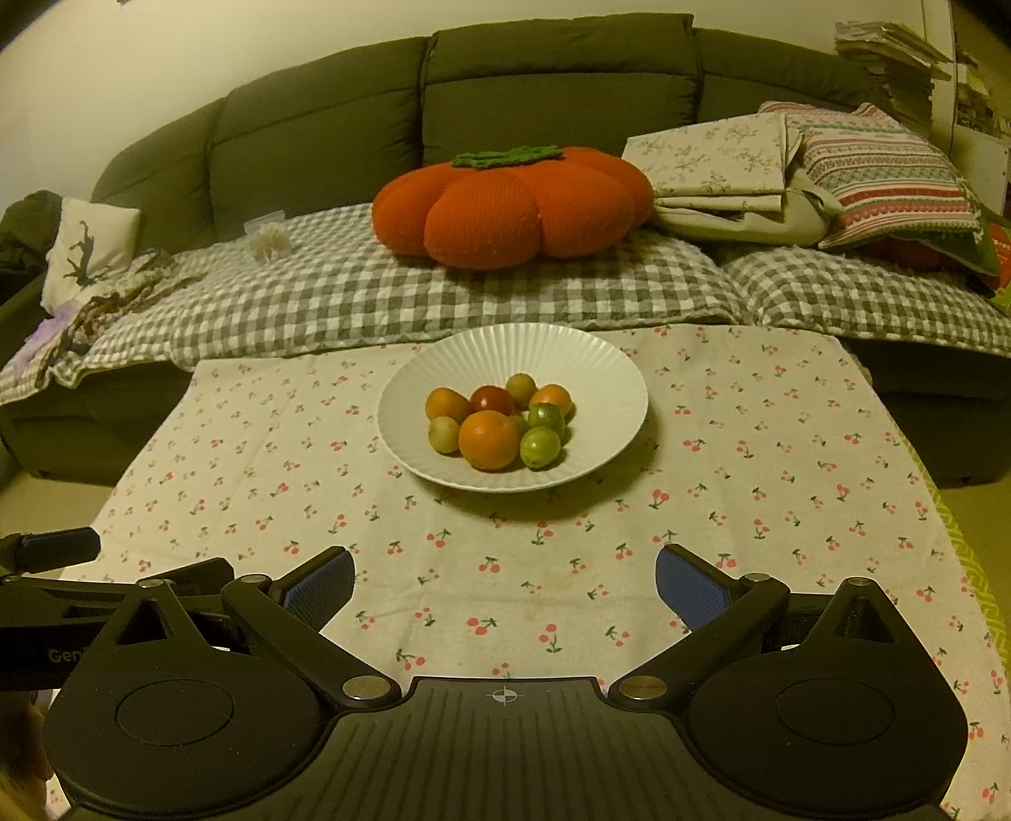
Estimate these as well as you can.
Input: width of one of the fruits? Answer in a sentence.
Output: One of the fruits is approximately 42 millimeters in width.
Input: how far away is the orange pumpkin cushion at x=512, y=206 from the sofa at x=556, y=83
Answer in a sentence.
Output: As the crow flies, the sofa to the orange pumpkin cushion is 572 millimeters.
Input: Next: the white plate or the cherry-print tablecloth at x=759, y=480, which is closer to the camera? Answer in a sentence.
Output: Comparing the white plate with the cherry-print tablecloth, the nearer to the camera is the cherry-print tablecloth.
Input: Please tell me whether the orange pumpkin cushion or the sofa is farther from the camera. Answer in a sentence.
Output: Comparing the sofa and the orange pumpkin cushion, the more distant object is the sofa.
